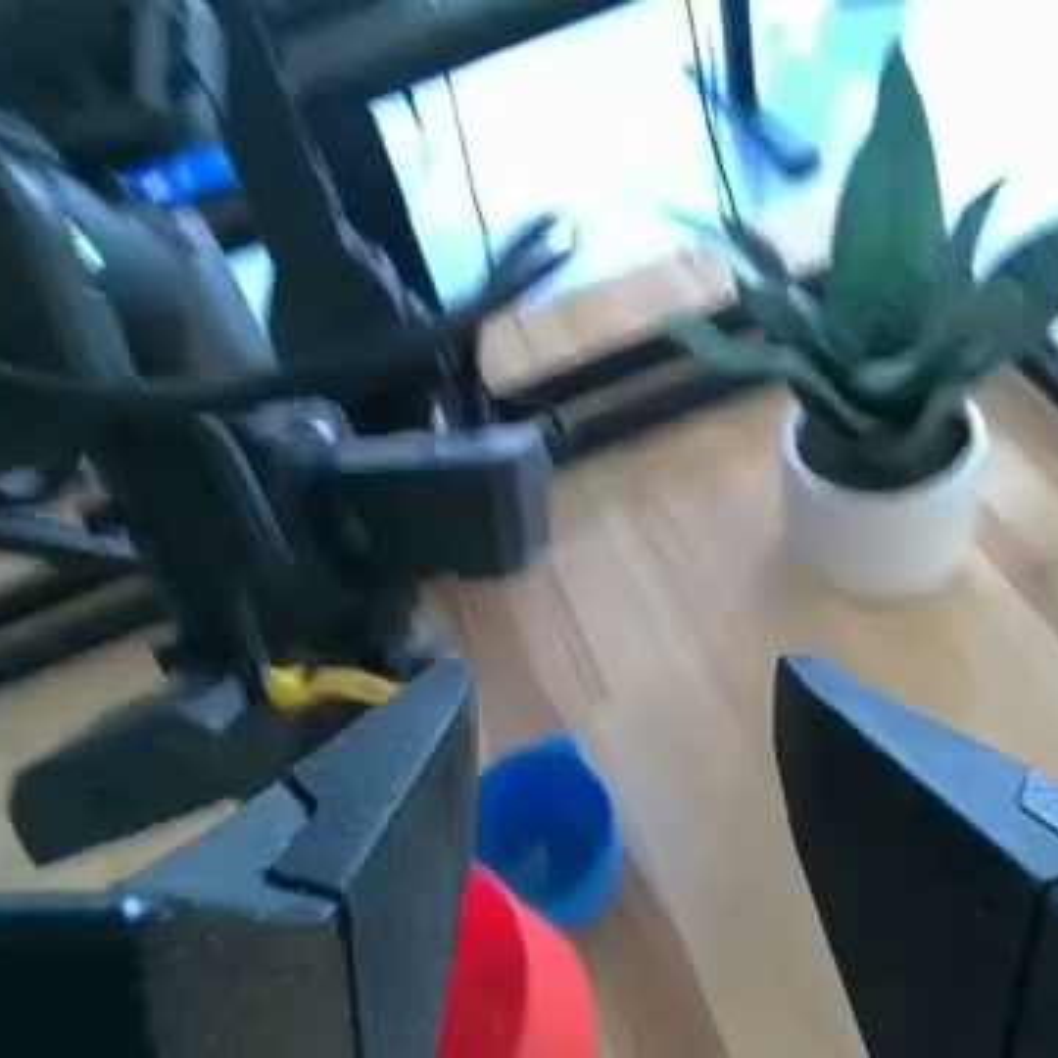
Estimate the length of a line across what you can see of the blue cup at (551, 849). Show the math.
Physical size ≈ 7.9 cm
Edge pixels: (514, 751), (581, 924)
Size in the image = sqrt((581 - 514)^2 + (924 - 751)^2) = 186 px
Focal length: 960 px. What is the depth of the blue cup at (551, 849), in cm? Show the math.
Depth = focal length * physical size / size in the image = 960 * 7.9 / 186 = 40.8 cm
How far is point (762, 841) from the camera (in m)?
0.428
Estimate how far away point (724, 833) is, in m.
0.435
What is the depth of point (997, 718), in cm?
44.1
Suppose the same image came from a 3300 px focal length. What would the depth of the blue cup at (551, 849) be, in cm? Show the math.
Depth = focal length * physical size / size in the image = 3300 * 7.9 / 186 = 140.2 cm
